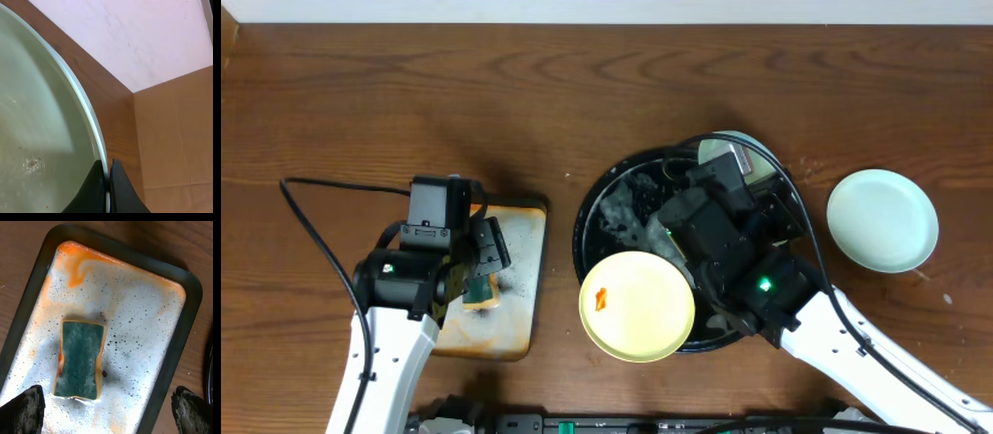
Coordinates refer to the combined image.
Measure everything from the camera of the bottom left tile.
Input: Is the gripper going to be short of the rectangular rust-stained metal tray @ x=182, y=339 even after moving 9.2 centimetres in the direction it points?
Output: Yes
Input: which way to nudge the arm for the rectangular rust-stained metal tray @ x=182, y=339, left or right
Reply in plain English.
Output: For alignment with the rectangular rust-stained metal tray @ x=182, y=339, the direction of travel is right.
